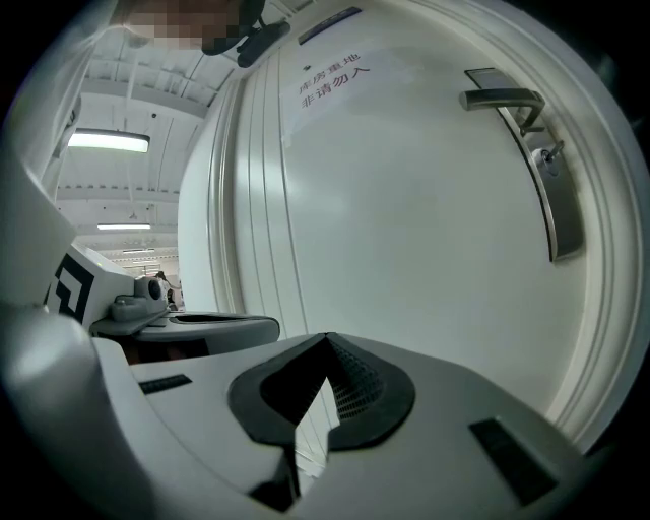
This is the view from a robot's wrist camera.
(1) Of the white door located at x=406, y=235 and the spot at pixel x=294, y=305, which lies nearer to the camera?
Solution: The white door located at x=406, y=235
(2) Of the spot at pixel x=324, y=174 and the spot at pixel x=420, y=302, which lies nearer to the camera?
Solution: The spot at pixel x=420, y=302
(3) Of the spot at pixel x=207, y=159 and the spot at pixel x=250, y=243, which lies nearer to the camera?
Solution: The spot at pixel x=250, y=243
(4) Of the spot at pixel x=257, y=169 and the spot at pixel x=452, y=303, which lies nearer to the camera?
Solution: The spot at pixel x=452, y=303
